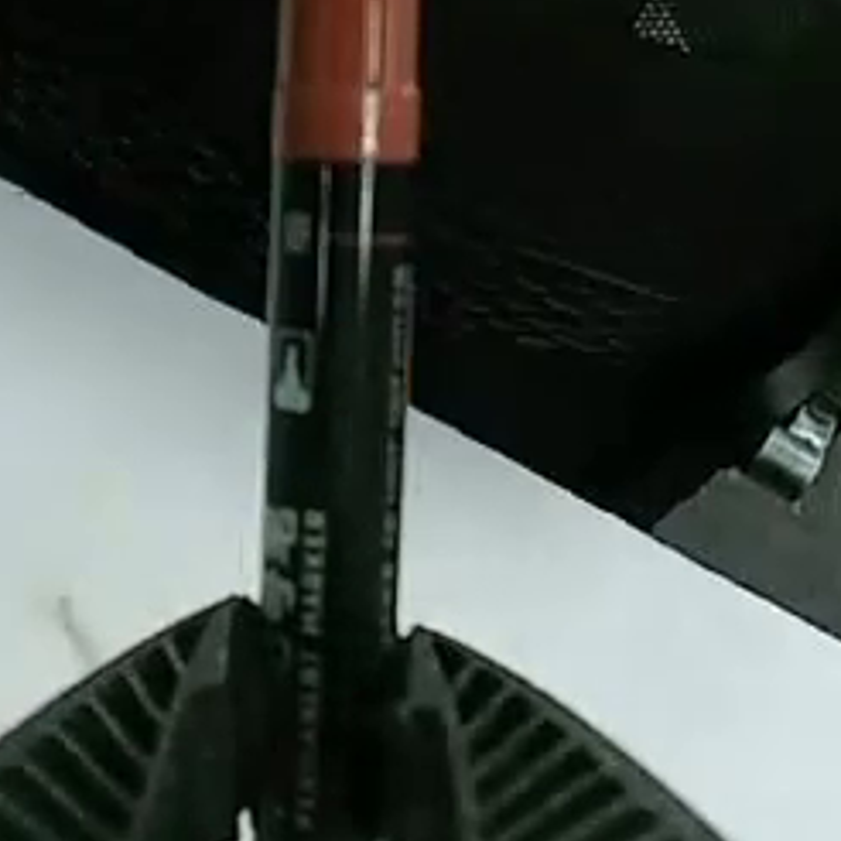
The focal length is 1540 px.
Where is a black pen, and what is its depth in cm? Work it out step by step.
Pixel: (323, 377)
Edges: (264, 495), (400, 501)
Span in the image = sqrt((400 - 264)^2 + (501 - 495)^2) = 136 px
Real span: about 1.2 cm
Distance from the camera = focal length * real span / span in the image = 1540 * 1.2 / 136 = 13.6 cm
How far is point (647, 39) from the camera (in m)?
0.550
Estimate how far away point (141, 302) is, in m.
0.491
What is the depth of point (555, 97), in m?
0.595
